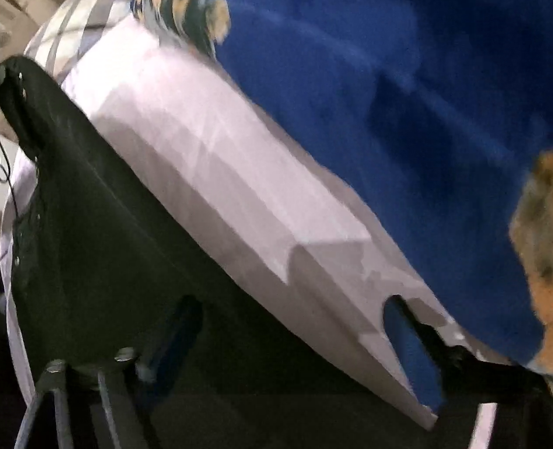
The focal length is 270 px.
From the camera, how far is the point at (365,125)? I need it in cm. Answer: 6.8 cm
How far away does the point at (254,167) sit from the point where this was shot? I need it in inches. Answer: 6.9 in
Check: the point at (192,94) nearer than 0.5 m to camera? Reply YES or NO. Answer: YES
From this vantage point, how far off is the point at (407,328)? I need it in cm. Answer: 8.1 cm
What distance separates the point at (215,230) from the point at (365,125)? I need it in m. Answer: 0.127 m
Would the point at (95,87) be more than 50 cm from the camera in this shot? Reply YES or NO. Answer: NO
